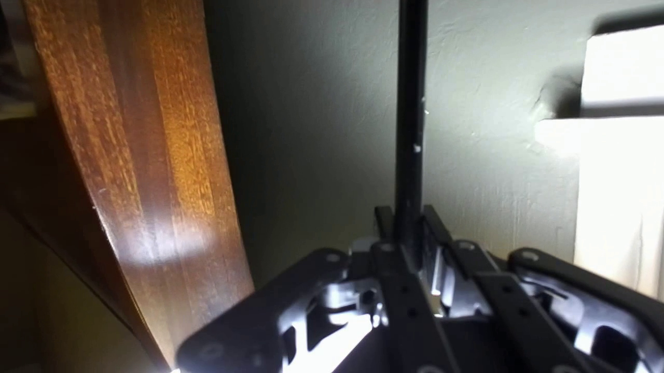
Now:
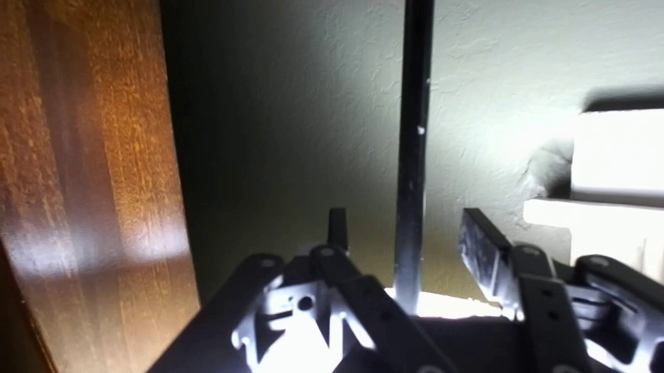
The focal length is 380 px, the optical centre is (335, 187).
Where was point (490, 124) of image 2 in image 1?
[503, 58]
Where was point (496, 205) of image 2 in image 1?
[509, 134]
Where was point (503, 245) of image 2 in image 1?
on the gripper
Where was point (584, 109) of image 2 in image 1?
[593, 32]
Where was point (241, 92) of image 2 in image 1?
[261, 51]
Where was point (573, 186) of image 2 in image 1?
[584, 103]
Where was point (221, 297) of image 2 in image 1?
on the gripper
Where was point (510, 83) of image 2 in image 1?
[522, 16]
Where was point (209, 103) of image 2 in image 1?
[230, 65]
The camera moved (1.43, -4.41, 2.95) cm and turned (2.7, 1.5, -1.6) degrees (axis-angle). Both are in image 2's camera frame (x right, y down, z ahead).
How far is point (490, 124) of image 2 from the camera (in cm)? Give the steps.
Match in image 1: (503, 58)
Lens distortion: small
With the camera's turn undone = (503, 58) rotated by (-2.7, -1.5, 1.6) degrees = (492, 83)
Disparity in y = 83 - 124 = -41 px
Pixels from centre = 83 - 187 = -104 px
Depth = (focal length × move down - pixels from centre × move ahead) / disparity = (380 × (-4.41) - (-104) × 2.95) / (-41) = (-1675.8 - (-306.8)) / (-41) = -1369 / (-41) = 33.4 cm
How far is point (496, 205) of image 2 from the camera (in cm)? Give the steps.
Match in image 1: (509, 134)
Lens distortion: small
With the camera's turn undone = (509, 134) rotated by (-2.7, -1.5, 1.6) degrees = (497, 157)
Disparity in y = 157 - 205 = -48 px
Pixels from centre = 157 - 187 = -30 px
Depth = (focal length × move down - pixels from centre × move ahead) / disparity = (380 × (-4.41) - (-30) × 2.95) / (-48) = (-1675.8 - (-88.5)) / (-48) = -1587.3 / (-48) = 33.1 cm
